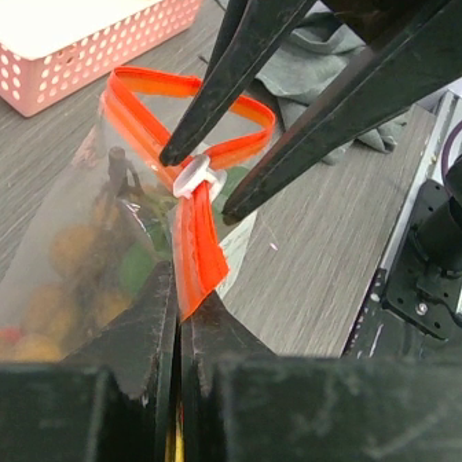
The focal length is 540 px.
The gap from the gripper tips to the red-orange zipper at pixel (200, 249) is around 2.8 centimeters.
